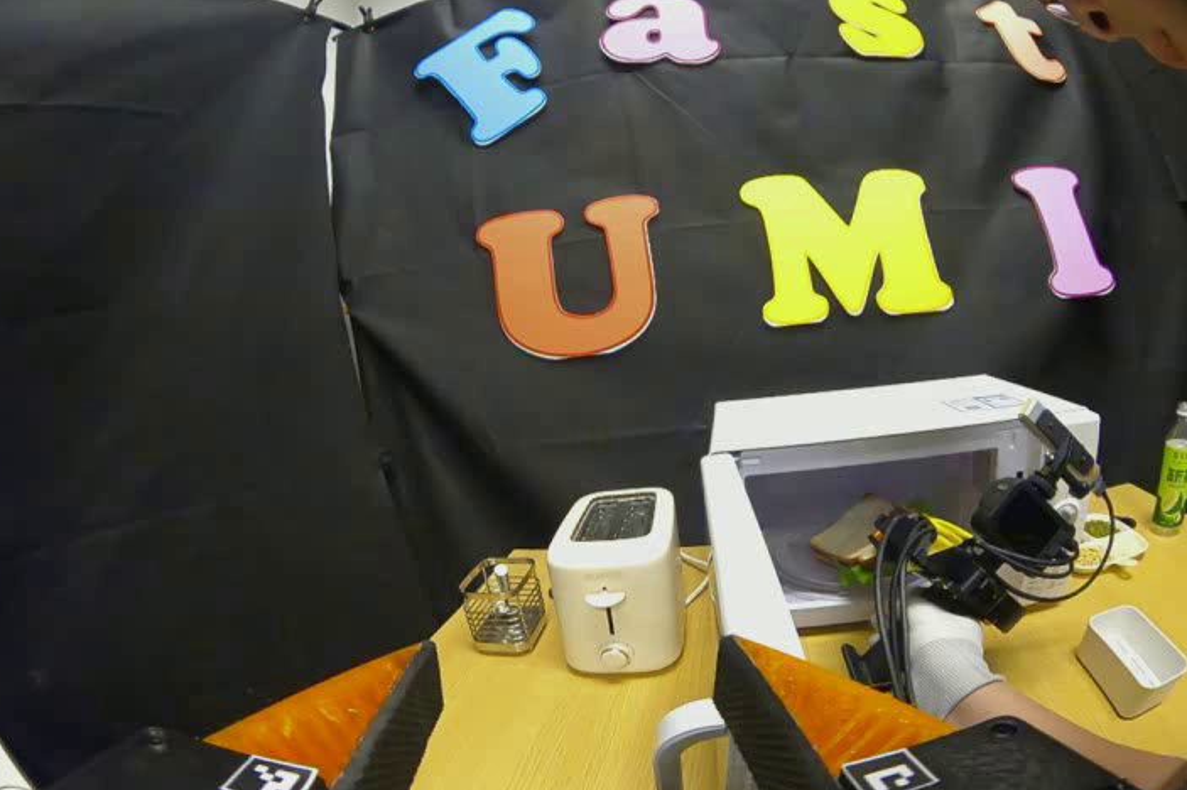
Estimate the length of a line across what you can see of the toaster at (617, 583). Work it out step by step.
Actual size ≈ 13.0 cm
Edge pixels: (551, 591), (683, 576)
Size in the image = √((683 − 551)² + (591 − 576)²) = 133 px
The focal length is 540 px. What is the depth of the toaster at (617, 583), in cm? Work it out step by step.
Depth = focal length × actual size / size in the image = 540 × 13.0 / 133 = 52.8 cm
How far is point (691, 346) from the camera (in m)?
0.87
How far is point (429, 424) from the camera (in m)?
0.94
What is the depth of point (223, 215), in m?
0.66
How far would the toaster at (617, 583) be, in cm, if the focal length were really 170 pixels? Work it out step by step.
Depth = focal length × actual size / size in the image = 170 × 13.0 / 133 = 16.6 cm
